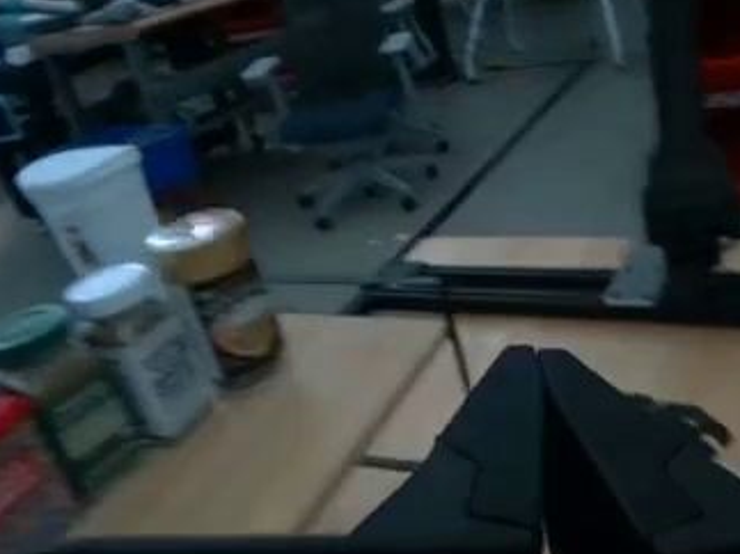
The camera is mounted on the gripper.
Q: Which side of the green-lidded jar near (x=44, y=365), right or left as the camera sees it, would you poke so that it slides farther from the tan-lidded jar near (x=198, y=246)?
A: right
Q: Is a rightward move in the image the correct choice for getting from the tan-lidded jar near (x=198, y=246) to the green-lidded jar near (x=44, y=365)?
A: no
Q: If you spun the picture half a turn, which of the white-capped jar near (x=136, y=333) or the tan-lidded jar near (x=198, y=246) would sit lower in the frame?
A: the tan-lidded jar
